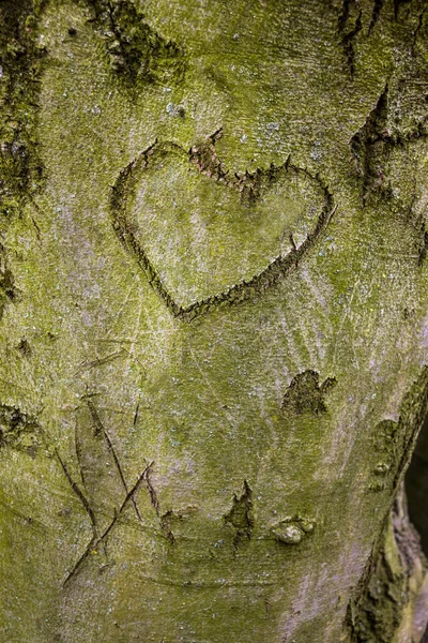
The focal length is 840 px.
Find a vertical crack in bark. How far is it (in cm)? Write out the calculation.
Pixel: (157, 508)
Edges: (147, 468), (172, 543)
Size in the image = sqrt((172 - 147)**2 + (543 - 468)**2) = 79 px
Physical size ~ 5.4 cm
Distance = focal length * physical size / size in the image = 840 * 5.4 / 79 = 57.4 cm
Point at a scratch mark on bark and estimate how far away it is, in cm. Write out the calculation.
Pixel: (108, 529)
Edges: (63, 586), (152, 462)
Size in the image = sqrt((152 - 63)**2 + (586 - 462)**2) = 153 px
Physical size ~ 10.5 cm
Distance = focal length * physical size / size in the image = 840 * 10.5 / 153 = 57.6 cm
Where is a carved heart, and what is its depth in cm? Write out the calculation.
Pixel: (214, 224)
Edges: (113, 220), (321, 228)
Size in the image = sqrt((321 - 113)**2 + (228 - 220)**2) = 208 px
Physical size ~ 13.4 cm
Distance = focal length * physical size / size in the image = 840 * 13.4 / 208 = 54.1 cm
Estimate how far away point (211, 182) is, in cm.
53.5
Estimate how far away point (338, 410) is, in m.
0.580
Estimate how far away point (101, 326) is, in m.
0.554
